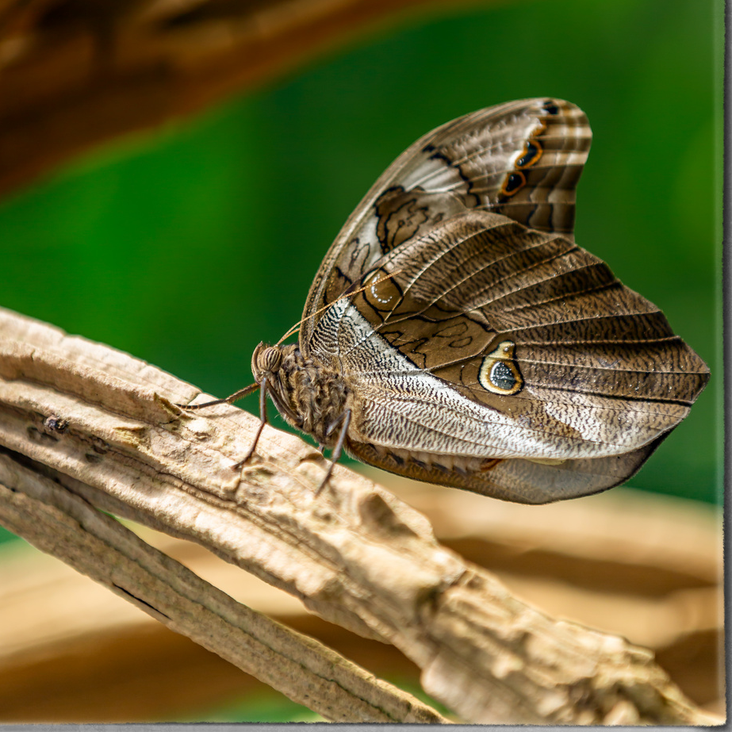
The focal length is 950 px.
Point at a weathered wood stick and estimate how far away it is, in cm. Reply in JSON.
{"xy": [269, 510], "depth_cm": 11.7}
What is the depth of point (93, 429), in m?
0.12
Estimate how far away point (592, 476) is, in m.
0.13
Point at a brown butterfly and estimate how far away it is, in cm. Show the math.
Pixel: (483, 325)
Edge pixels: (354, 214), (641, 462)
Apparent span = √((641 − 354)² + (462 − 214)²) = 379 px
Real span ≈ 5.3 cm
Distance = focal length × real span / apparent span = 950 × 5.3 / 379 = 13.3 cm
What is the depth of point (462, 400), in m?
0.13
